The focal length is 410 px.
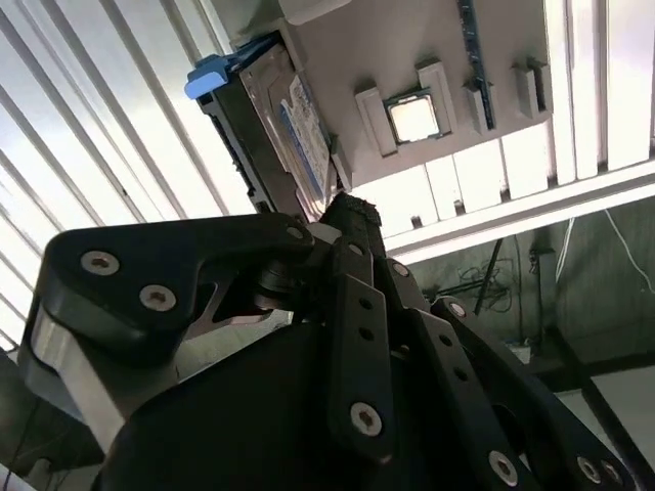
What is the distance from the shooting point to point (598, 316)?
1516mm

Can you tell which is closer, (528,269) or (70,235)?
(70,235)

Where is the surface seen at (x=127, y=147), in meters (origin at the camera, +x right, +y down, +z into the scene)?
(-0.168, -0.081, 0.341)

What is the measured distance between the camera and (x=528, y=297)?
4.831ft

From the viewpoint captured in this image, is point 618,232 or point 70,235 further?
point 618,232

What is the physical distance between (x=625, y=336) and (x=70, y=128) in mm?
1903

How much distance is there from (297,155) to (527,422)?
15.4cm

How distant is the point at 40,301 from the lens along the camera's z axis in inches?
2.81

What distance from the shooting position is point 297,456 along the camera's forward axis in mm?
62

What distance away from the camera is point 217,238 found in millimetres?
95

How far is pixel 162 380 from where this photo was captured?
71 mm

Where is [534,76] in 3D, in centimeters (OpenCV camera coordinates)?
(14.6, -11.7, 28.0)

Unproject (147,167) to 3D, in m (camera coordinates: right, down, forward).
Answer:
(-0.154, -0.066, 0.351)

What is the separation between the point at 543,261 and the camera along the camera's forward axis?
132.9cm

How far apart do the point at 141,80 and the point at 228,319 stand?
0.279 metres

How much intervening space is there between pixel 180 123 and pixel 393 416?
320 millimetres

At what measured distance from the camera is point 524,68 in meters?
0.285

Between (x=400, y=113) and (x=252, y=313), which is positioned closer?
(x=252, y=313)

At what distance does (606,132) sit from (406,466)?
35.8cm

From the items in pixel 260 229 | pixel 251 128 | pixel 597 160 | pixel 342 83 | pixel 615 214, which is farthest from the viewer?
pixel 615 214

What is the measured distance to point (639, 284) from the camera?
1.435 metres

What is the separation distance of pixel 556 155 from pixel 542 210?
0.051 m

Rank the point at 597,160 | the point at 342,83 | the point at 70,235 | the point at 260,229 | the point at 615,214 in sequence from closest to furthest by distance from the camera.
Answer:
the point at 70,235, the point at 260,229, the point at 342,83, the point at 597,160, the point at 615,214
